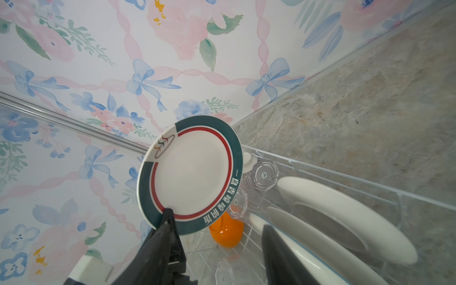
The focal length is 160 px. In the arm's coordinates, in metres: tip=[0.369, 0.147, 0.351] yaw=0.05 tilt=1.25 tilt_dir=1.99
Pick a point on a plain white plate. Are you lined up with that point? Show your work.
Plain white plate: at (380, 240)
Where the gripper would land, going straight down: (319, 248)
Offset right in the picture ~ 0.055 m
Offset up in the picture ~ 0.006 m
Picture right, in the arm's axes = (cos(yaw), sin(yaw)) = (cos(0.05), sin(0.05)) = (0.999, 0.050)
Picture up, in the arm's axes = (-sin(yaw), cos(yaw)) = (-0.050, 0.999)
Move = offset right * picture right + offset up * picture up = 0.055 * (0.999, 0.050) + 0.006 * (-0.050, 0.999) = (0.055, 0.009) m
New position = tip + move = (0.369, 0.147) + (0.055, 0.009) = (0.424, 0.156) m
Length of the move = sqrt(0.055**2 + 0.009**2) = 0.056 m
Lined up (within 0.02 m)? 0.056 >= 0.02, so no
